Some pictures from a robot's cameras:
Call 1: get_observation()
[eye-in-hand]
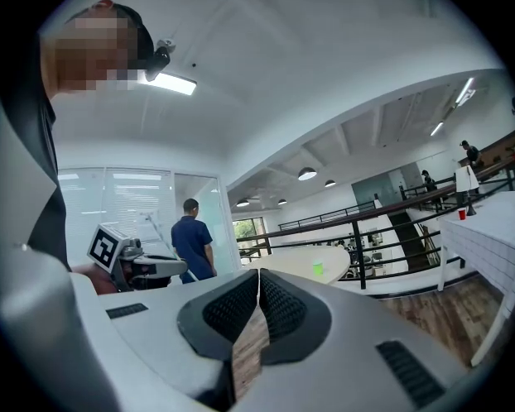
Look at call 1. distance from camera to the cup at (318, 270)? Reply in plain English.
The cup at (318, 270) sits 2.2 ft from the camera.
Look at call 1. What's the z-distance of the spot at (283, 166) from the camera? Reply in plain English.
In camera coordinates, the spot at (283, 166) has a depth of 18.1 ft.
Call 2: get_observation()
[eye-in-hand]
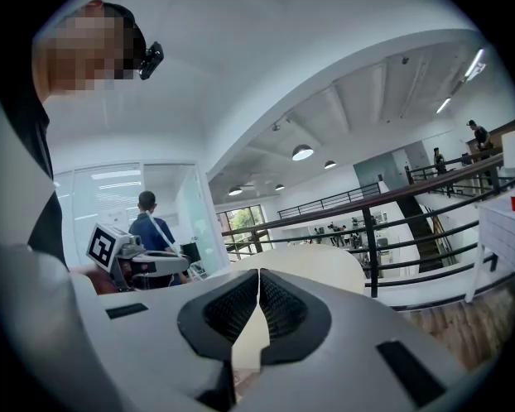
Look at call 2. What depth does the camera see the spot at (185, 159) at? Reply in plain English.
The picture puts the spot at (185, 159) at a depth of 6.6 ft.
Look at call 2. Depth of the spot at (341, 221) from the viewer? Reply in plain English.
The depth of the spot at (341, 221) is 19.5 ft.
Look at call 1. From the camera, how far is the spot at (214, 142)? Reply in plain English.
Along the camera's viewing axis, the spot at (214, 142) is 9.0 ft out.
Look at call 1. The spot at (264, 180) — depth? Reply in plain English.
The depth of the spot at (264, 180) is 20.5 ft.
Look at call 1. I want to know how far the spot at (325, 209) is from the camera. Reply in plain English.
The z-distance from the camera to the spot at (325, 209) is 22.5 ft.
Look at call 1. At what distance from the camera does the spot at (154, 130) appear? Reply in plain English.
Seen from the camera, the spot at (154, 130) lies at a depth of 6.1 ft.
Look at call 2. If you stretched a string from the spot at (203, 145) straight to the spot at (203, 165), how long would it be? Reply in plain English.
The spot at (203, 165) lies at a distance from the spot at (203, 145) of about 1.5 ft.
